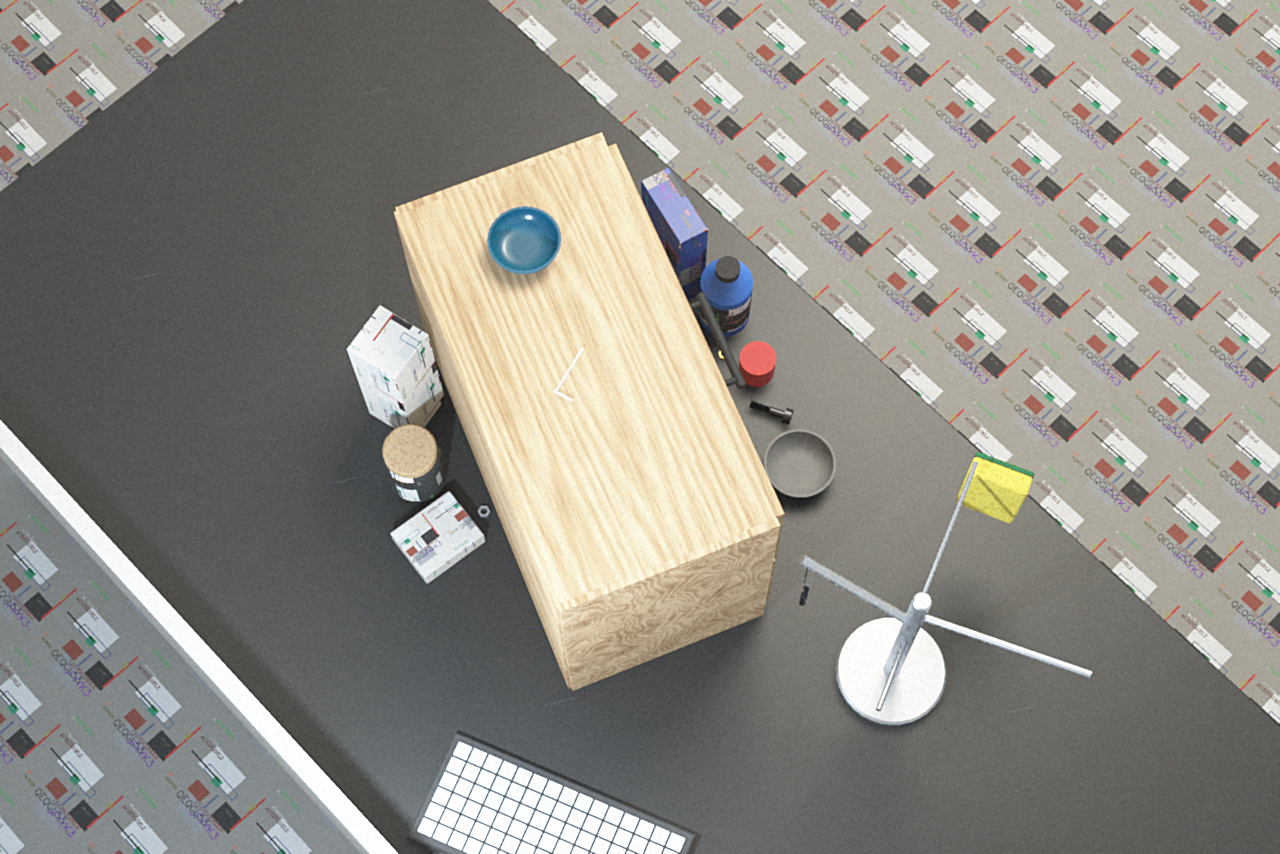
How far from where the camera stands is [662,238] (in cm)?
248.9

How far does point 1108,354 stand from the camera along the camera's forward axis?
3310 millimetres

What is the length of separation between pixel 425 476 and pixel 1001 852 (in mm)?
792

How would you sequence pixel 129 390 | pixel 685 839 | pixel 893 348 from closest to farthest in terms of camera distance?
1. pixel 685 839
2. pixel 129 390
3. pixel 893 348

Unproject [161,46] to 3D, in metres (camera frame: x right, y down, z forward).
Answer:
(-0.818, -0.650, 3.521)

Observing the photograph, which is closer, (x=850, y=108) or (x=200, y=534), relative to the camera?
(x=200, y=534)

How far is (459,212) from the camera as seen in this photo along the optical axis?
2250 mm

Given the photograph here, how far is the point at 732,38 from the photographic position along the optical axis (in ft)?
11.549

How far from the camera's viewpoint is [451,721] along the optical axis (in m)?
2.400

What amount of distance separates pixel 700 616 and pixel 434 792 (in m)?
0.366

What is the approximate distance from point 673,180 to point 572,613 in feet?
1.960

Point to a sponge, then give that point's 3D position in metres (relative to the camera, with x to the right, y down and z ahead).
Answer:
(996, 487), at (0.388, 0.066, 2.242)

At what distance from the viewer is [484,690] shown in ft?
7.917

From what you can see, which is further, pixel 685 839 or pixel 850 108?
pixel 850 108

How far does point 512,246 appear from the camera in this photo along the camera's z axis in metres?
2.231

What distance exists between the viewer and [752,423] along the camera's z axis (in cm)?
252.9

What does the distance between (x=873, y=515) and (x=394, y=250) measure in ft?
2.267

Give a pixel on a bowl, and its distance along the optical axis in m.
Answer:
[524, 240], 2.233 m

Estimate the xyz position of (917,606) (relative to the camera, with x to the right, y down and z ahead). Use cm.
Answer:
(28.7, 18.5, 212.9)
